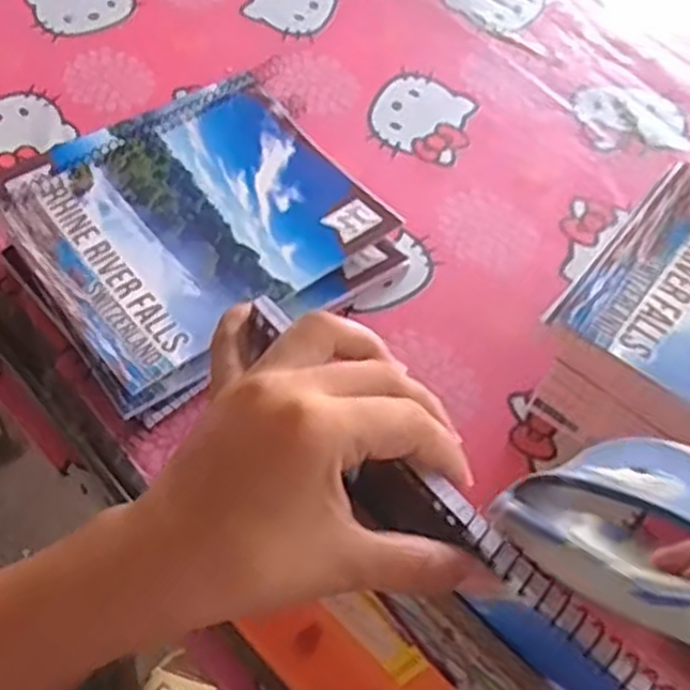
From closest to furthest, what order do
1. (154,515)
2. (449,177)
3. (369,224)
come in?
(154,515)
(369,224)
(449,177)

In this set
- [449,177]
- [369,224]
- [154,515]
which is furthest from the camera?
[449,177]

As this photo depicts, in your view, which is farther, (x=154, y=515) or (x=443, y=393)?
(x=443, y=393)

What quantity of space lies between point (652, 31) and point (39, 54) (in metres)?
0.482

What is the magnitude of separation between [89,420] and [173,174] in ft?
0.534

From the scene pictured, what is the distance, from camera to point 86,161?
0.486 metres

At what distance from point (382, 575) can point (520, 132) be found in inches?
17.31

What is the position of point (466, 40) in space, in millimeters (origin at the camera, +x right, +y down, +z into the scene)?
(88, -236, 678)

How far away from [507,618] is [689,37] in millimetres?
571

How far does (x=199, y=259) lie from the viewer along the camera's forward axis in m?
0.473

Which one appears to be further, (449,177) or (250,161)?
(449,177)

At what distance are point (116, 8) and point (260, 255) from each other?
29.2 centimetres

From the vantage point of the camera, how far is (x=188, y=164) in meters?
0.506

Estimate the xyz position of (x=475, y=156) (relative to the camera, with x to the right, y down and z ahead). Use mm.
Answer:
(86, -132, 612)

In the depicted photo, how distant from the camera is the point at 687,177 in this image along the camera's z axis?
511mm

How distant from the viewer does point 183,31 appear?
2.080ft

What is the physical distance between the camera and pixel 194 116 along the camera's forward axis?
0.522 metres

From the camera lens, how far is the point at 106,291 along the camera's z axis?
44.9cm

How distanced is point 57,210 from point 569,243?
0.333 metres

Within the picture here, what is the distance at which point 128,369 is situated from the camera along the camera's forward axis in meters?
0.425

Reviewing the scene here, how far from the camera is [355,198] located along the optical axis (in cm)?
51.7

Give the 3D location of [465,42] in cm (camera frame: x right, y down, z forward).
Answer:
(8.7, -23.4, 67.5)
